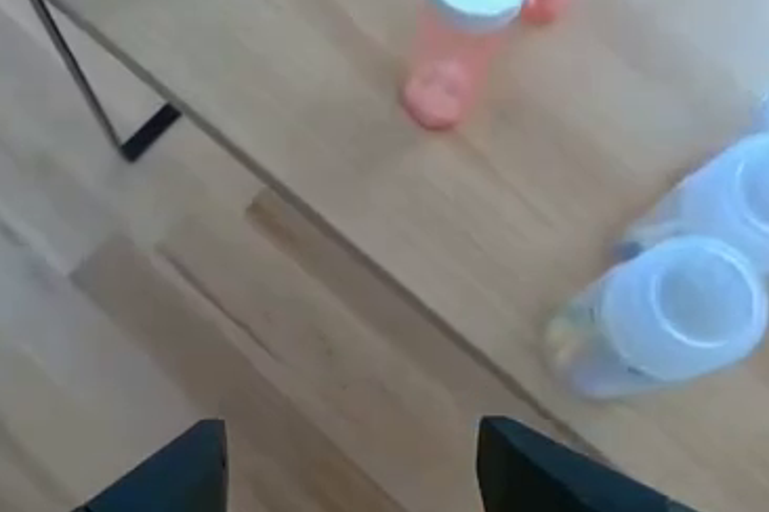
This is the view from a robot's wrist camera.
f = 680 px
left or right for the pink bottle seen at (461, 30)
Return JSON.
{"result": "right"}

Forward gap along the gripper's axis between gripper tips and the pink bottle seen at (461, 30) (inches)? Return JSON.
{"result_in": 3.9}

